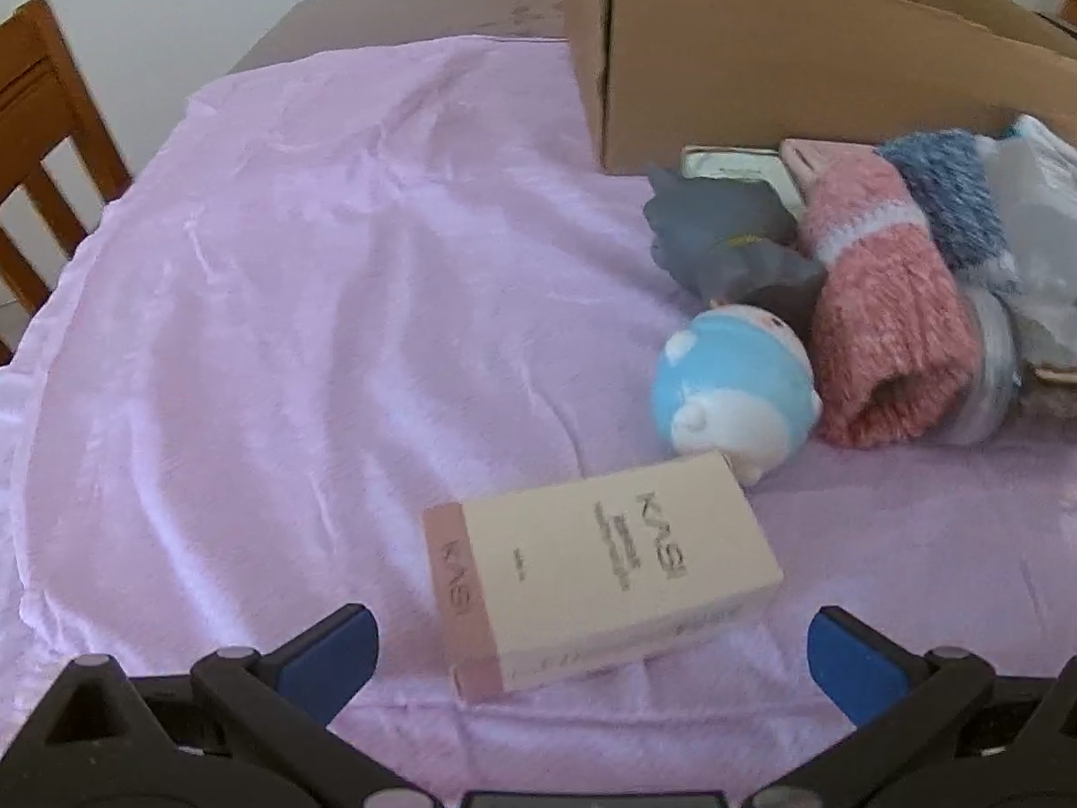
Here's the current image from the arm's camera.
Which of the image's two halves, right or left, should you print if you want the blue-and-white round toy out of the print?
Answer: Left.
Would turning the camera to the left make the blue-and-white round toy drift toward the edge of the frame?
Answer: Yes.
